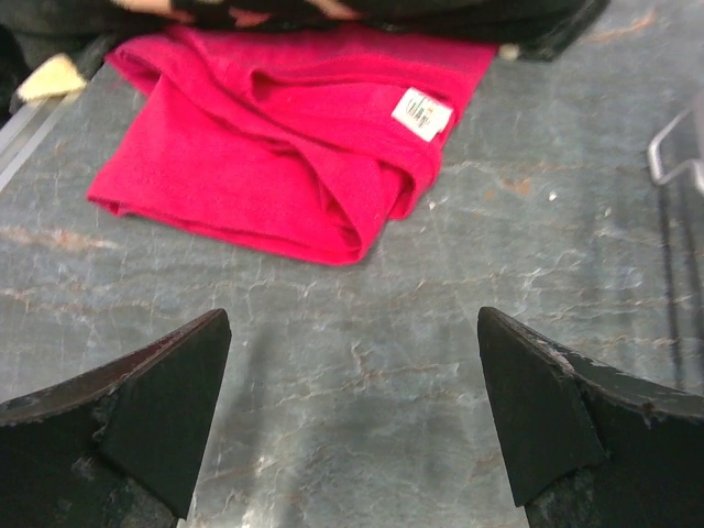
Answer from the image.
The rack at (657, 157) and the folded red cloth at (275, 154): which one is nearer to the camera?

the folded red cloth

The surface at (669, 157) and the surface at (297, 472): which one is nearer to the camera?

the surface at (297, 472)

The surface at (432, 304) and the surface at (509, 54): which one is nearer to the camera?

the surface at (432, 304)

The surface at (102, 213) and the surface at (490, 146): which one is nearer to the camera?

the surface at (102, 213)

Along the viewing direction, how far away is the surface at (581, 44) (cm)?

about 30.7 centimetres

